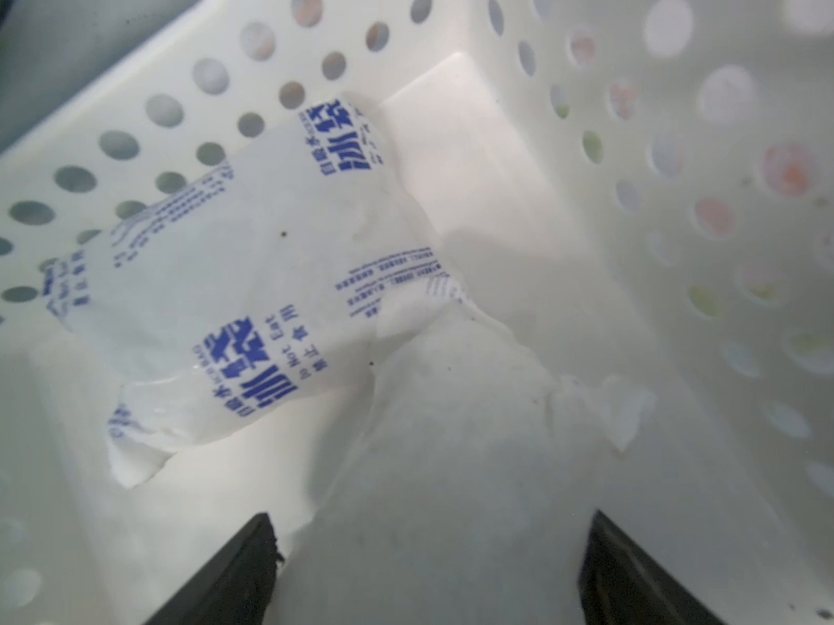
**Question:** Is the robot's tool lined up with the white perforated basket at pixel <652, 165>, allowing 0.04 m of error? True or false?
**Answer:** False

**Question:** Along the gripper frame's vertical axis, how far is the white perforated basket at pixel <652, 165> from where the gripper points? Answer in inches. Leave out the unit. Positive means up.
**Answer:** 3.2

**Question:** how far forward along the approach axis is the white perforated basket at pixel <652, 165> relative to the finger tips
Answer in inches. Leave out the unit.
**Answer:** 1.1

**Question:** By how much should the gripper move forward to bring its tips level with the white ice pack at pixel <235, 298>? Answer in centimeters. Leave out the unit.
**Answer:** 1.7

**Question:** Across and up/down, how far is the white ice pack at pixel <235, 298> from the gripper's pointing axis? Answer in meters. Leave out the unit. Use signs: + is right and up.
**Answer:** [-0.045, 0.054]

